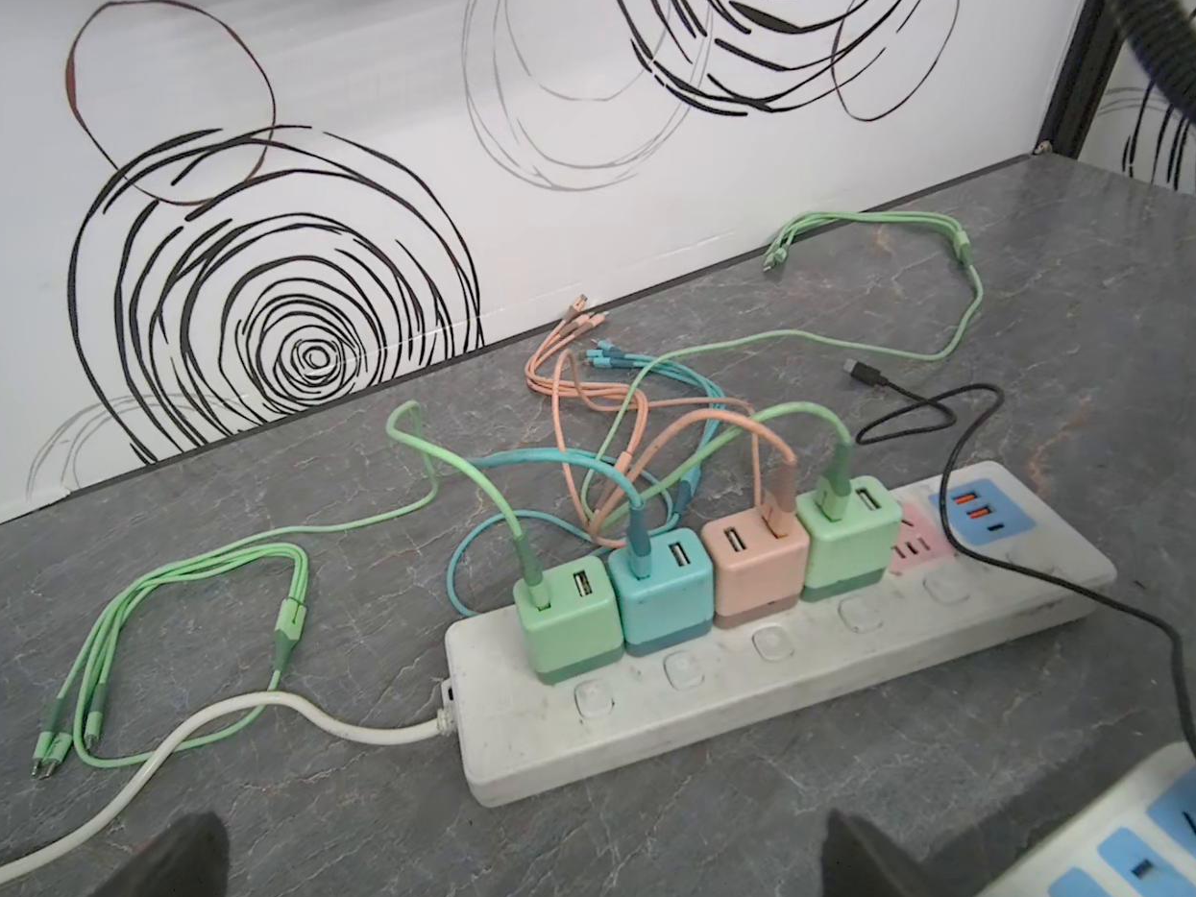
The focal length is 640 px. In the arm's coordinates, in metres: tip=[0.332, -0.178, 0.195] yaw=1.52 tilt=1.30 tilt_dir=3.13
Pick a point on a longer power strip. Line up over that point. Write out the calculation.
Longer power strip: pixel (704, 717)
Going straight down, the gripper lands: below the picture
Gap right in the picture ≈ 0.059 m
Gap up in the picture ≈ 0.103 m
Picture right, in the arm's axes = (cos(yaw), sin(yaw)) = (cos(1.52), sin(1.52)) = (0.051, 0.999)
Picture up, in the arm's axes = (-sin(yaw), cos(yaw)) = (-0.999, 0.051)
Move = gap right * picture right + gap up * picture up = 0.059 * (0.051, 0.999) + 0.103 * (-0.999, 0.051) = (-0.100, 0.064) m
New position = tip + move = (0.332, -0.178) + (-0.100, 0.064) = (0.232, -0.114) m
Length of the move = sqrt((-0.100)^2 + 0.064^2) = 0.119 m
Lined up to begin with (within 0.02 m)? 0.119 >= 0.02, so no
